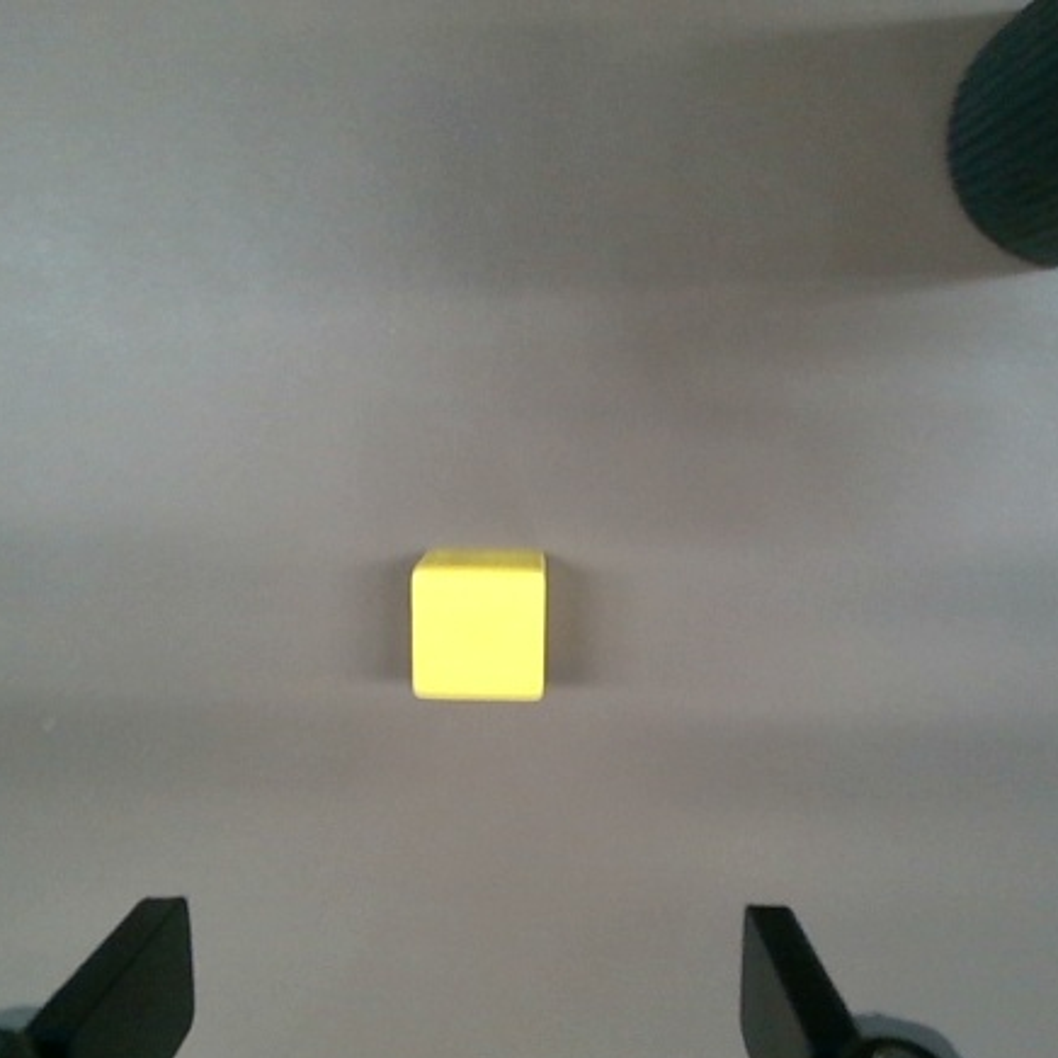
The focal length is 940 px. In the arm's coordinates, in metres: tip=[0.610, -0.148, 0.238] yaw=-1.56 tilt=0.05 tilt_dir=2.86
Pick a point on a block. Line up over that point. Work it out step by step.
Block: pixel (479, 624)
Going straight down, the gripper lands at: (511, 661)
Offset right in the picture ≈ -0.011 m
Offset up in the picture ≈ 0.014 m
Picture right, in the arm's axes = (cos(yaw), sin(yaw)) = (cos(-1.56), sin(-1.56)) = (0.011, -1.000)
Picture up, in the arm's axes = (-sin(yaw), cos(yaw)) = (1.000, 0.011)
Move = offset right × picture right + offset up × picture up = -0.011 × (0.011, -1.000) + 0.014 × (1.000, 0.011) = (0.014, 0.011) m
Target = tip + move = (0.610, -0.148) + (0.014, 0.011) = (0.624, -0.137) m
Distance to move = √(0.014² + 0.011²) = 0.018 m
Lined up before moving (within 0.02 m)? 0.018 < 0.02, so yes
